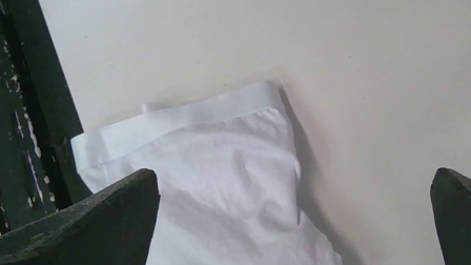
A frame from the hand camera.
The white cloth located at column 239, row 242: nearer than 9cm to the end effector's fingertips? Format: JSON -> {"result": false}
